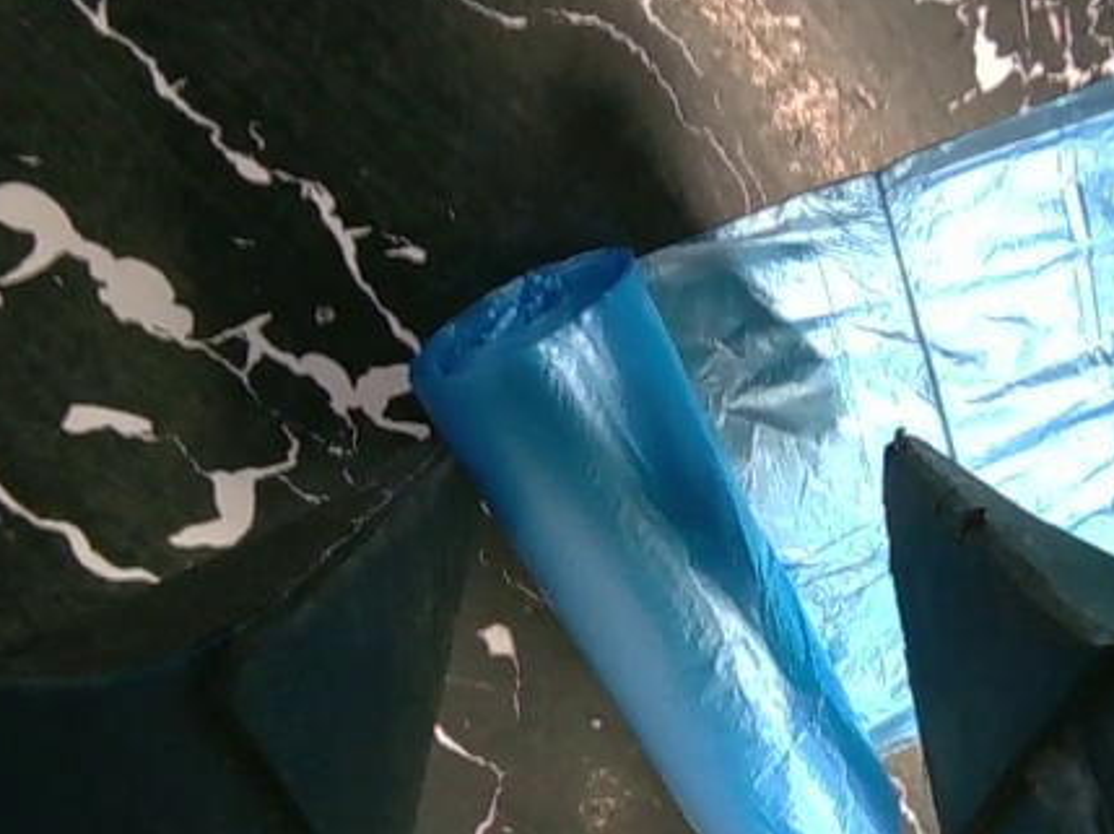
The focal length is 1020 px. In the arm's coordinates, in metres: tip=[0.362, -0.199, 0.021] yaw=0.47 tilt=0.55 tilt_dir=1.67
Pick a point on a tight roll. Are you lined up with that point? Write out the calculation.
Tight roll: pixel (559, 393)
Spot straight below the gripper: (673, 457)
Offset right in the picture ≈ -0.018 m
Offset up in the picture ≈ 0.019 m
Picture right, in the arm's axes = (cos(yaw), sin(yaw)) = (cos(0.47), sin(0.47)) = (0.892, 0.453)
Picture up, in the arm's axes = (-sin(yaw), cos(yaw)) = (-0.453, 0.892)
Move = offset right × picture right + offset up × picture up = -0.018 × (0.892, 0.453) + 0.019 × (-0.453, 0.892) = (-0.025, 0.009) m
Target = tip + move = (0.362, -0.199) + (-0.025, 0.009) = (0.337, -0.190) m
Distance to move = √((-0.025)² + 0.009²) = 0.027 m
Lined up (within 0.02 m)? 0.027 ≥ 0.02, so no
